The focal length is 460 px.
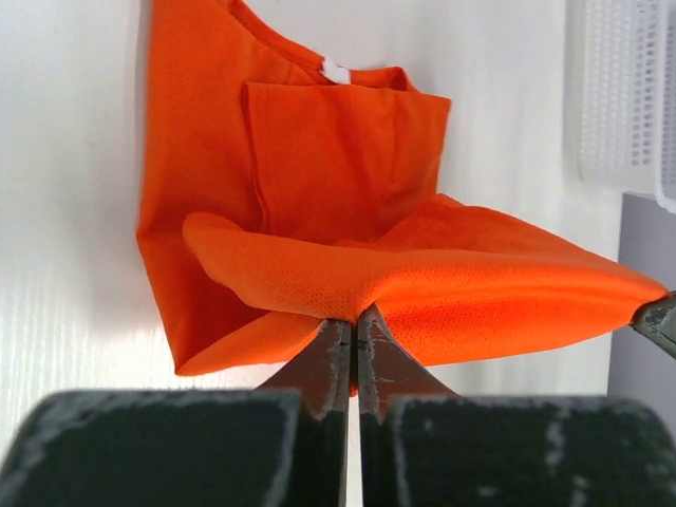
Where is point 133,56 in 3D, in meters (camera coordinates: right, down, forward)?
(-0.109, -0.105, 0.247)

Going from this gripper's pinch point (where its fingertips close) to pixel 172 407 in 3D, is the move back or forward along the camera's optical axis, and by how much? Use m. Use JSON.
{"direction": "back", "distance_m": 0.114}

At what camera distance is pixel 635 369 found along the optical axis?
73.1 cm

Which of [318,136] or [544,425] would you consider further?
[318,136]

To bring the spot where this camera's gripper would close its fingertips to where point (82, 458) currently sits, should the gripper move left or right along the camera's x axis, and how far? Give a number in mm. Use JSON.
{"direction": "left", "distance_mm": 24}

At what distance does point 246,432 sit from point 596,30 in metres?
0.72

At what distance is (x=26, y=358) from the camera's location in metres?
0.22

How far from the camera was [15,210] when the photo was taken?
21.8cm

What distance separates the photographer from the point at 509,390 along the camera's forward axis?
515 mm

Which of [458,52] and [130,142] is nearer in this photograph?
[130,142]

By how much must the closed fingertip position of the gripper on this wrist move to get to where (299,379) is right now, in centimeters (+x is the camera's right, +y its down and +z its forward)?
(-1.3, 0.4, -6.5)

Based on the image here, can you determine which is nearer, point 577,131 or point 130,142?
point 130,142

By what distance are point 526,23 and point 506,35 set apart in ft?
0.17

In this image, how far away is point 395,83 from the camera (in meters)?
0.36

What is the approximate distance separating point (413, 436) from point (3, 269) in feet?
0.80

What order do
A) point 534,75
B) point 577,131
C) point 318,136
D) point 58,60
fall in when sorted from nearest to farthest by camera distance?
point 58,60, point 318,136, point 534,75, point 577,131

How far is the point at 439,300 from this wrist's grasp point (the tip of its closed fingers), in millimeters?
31

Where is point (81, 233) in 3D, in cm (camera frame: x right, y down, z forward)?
(-12.9, -1.0, 23.5)

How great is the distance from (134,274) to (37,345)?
0.181 ft

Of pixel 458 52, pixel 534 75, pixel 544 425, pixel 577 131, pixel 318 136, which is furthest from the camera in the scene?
pixel 577 131

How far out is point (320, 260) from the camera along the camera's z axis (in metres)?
0.14

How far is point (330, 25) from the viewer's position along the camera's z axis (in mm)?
328

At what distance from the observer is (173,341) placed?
24.8 cm

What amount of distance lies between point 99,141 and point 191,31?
84mm

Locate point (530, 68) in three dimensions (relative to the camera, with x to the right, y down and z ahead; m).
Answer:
(0.224, -0.215, 0.513)

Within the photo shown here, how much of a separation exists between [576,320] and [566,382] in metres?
0.48

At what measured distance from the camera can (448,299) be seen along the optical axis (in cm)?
16.0
